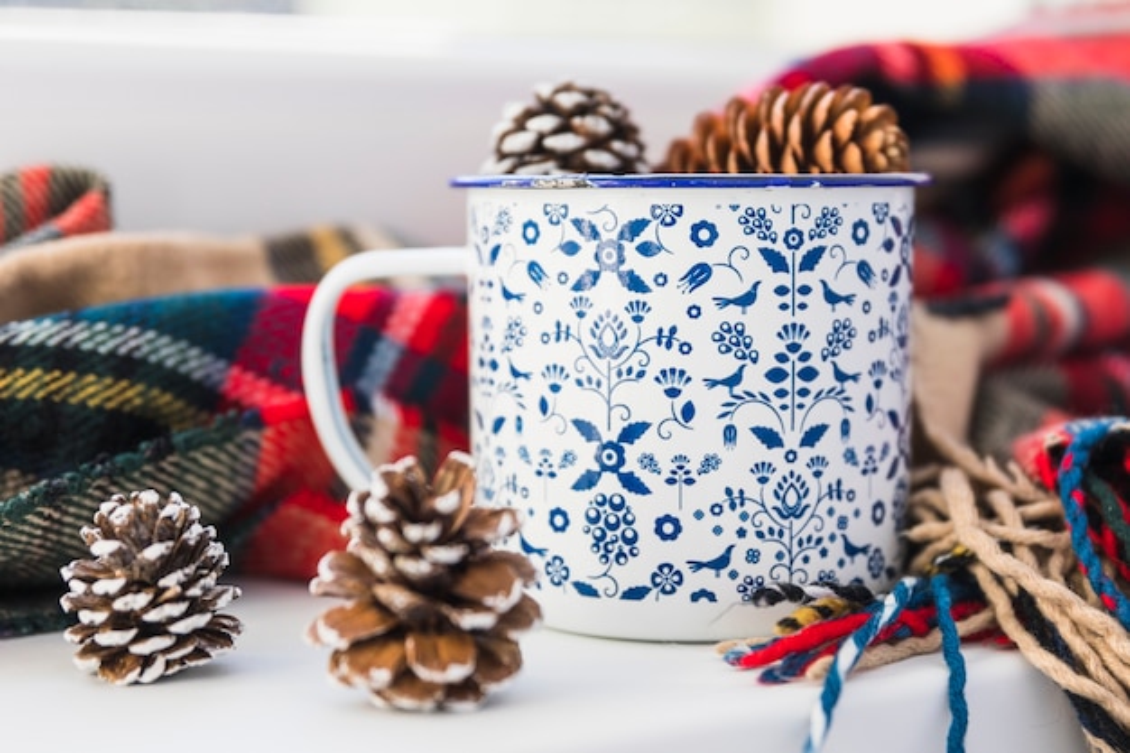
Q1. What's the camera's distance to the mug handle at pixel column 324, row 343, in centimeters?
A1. 38.5 centimeters.

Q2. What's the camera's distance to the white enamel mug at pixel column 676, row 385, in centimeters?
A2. 34.9 centimeters.

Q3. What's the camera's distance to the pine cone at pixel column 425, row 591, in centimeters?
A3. 31.9 centimeters.

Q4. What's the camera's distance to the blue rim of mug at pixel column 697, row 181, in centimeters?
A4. 34.4 centimeters.

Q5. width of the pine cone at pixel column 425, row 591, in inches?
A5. 1.6 inches.

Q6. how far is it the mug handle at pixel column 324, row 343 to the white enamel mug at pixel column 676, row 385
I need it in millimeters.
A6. 76 millimeters.

